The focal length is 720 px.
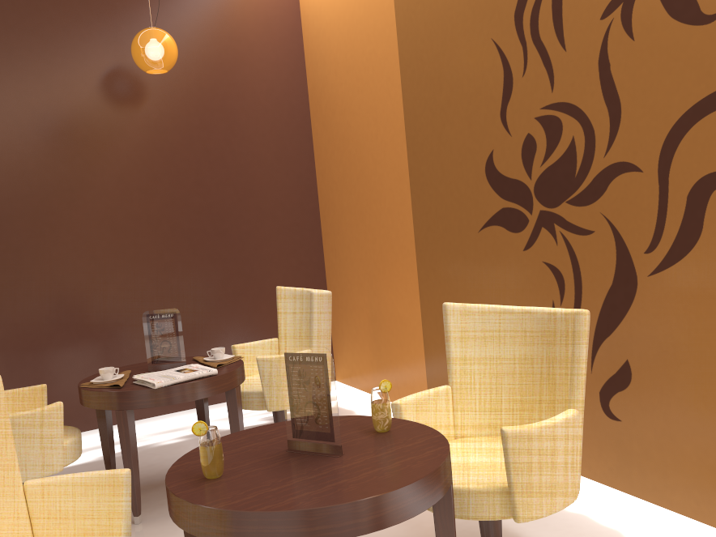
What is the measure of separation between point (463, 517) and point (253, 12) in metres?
4.45

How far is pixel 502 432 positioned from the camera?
7.58ft

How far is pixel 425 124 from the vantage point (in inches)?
169

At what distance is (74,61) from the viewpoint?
5.04 meters

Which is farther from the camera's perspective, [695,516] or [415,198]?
[415,198]

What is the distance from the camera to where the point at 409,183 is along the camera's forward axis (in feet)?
14.9

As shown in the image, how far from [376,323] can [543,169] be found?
2.12 m

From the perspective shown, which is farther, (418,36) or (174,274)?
(174,274)

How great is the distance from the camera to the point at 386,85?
466 cm

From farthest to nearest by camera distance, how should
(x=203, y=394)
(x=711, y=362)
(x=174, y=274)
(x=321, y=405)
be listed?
(x=174, y=274)
(x=203, y=394)
(x=711, y=362)
(x=321, y=405)

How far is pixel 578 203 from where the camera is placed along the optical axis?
3.20 metres

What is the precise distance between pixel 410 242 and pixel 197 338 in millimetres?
1914

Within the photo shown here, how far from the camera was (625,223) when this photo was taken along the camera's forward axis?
2.97 meters

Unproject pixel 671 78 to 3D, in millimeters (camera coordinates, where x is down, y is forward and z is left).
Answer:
(-711, 2693, -1170)

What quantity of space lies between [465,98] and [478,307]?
4.64ft

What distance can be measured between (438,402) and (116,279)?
3.09 meters

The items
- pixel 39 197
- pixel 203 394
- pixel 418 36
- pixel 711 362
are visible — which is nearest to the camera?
pixel 711 362

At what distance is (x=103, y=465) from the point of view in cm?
457

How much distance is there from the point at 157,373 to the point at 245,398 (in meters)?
0.69

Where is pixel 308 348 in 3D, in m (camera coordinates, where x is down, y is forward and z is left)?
(0.25, 2.21, 0.15)

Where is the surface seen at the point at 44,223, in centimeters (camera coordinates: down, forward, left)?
(-31, 494, 215)

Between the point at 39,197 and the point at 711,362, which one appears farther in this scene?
the point at 39,197

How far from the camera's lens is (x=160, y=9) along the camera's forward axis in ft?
17.5
